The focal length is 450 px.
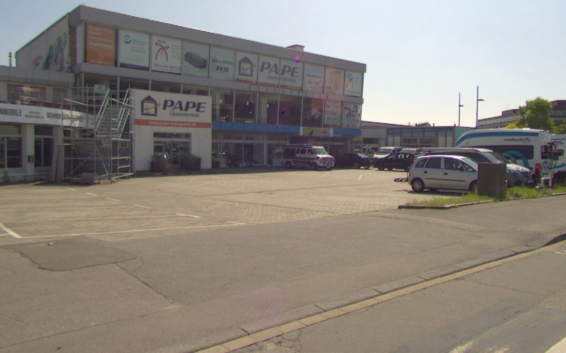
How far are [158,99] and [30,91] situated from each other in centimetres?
841

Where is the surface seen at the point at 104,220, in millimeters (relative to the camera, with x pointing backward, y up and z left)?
(-11330, -1093, 4571)

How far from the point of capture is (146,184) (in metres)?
23.4

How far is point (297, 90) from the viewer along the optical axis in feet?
140

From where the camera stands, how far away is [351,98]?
48212mm

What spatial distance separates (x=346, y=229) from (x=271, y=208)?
16.3 ft

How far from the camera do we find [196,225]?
10338mm

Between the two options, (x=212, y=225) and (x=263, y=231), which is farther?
(x=212, y=225)

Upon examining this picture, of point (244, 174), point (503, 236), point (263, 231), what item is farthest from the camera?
point (244, 174)

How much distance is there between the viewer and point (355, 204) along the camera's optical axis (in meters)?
14.9

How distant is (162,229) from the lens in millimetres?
9813

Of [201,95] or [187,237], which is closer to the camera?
[187,237]

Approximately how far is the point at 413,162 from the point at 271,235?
45.2 feet

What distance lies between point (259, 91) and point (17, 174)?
71.7ft

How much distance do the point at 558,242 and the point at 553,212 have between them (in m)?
3.94

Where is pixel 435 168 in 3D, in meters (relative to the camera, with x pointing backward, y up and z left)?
(-19.66, 0.33, -6.54)

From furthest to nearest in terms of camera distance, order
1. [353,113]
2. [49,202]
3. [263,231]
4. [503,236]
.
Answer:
[353,113] → [49,202] → [503,236] → [263,231]

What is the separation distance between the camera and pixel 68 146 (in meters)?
23.7

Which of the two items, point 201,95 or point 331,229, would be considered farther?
point 201,95

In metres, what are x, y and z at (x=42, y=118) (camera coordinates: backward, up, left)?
(-22.66, 2.92, 12.45)

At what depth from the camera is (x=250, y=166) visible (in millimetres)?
41277

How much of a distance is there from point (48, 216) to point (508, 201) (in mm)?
13913

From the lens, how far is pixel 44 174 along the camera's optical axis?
24.0 metres
